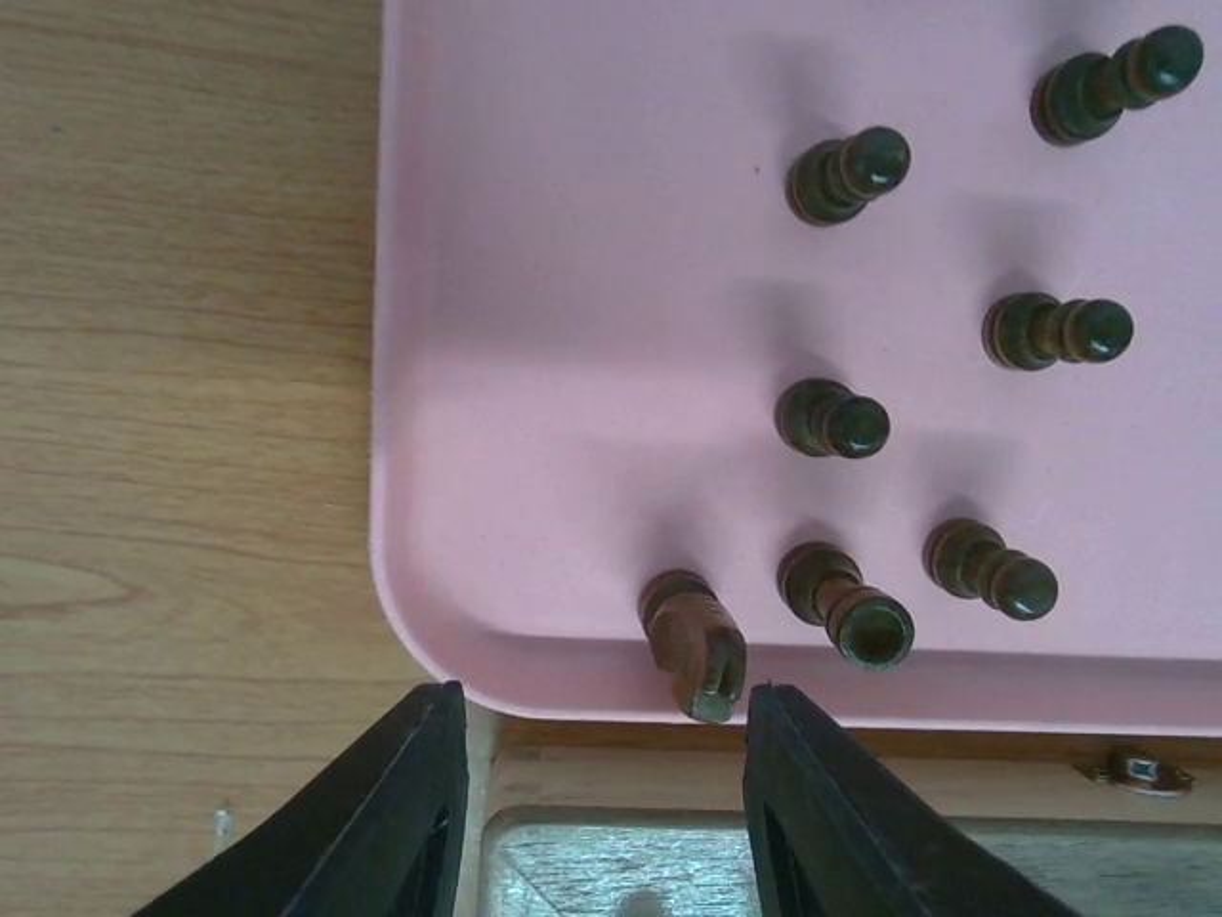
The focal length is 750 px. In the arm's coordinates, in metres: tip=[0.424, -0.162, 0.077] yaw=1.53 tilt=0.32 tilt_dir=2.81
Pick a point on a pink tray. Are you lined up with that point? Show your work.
Pink tray: at (604, 291)
Where the gripper would land: (583, 593)
Gap right in the picture: about 0.005 m
Gap up in the picture: about 0.060 m
Picture right, in the arm's axes = (cos(yaw), sin(yaw)) = (cos(1.53), sin(1.53)) = (0.041, 0.999)
Picture up, in the arm's axes = (-sin(yaw), cos(yaw)) = (-0.999, 0.041)
Move = gap right * picture right + gap up * picture up = 0.005 * (0.041, 0.999) + 0.060 * (-0.999, 0.041) = (-0.060, 0.007) m
Target = tip + move = (0.424, -0.162) + (-0.060, 0.007) = (0.364, -0.155) m
Length of the move = sqrt((-0.060)^2 + 0.007^2) = 0.060 m
Lined up (within 0.02 m)? 0.060 >= 0.02, so no
